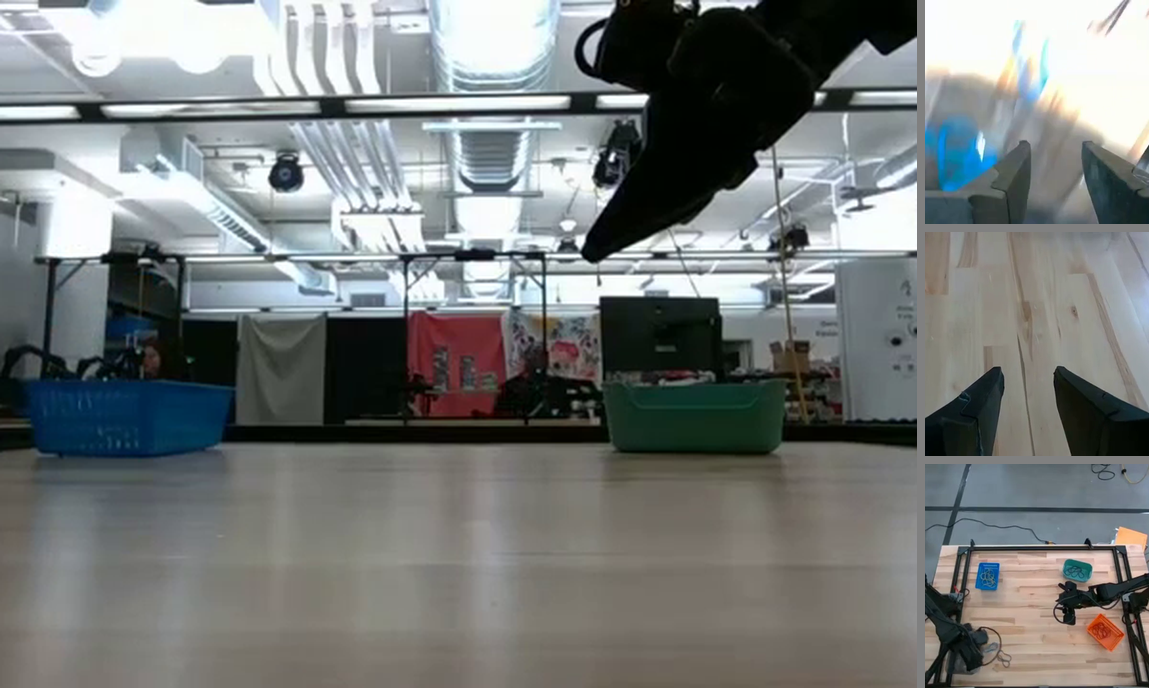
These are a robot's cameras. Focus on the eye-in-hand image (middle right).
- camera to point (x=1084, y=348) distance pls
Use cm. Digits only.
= 26.7
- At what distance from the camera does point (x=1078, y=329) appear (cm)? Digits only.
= 27.8
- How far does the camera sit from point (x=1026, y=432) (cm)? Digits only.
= 21.3
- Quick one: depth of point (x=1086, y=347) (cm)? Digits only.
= 26.9
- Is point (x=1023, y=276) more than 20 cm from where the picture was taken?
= Yes.
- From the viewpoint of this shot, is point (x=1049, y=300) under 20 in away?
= Yes.
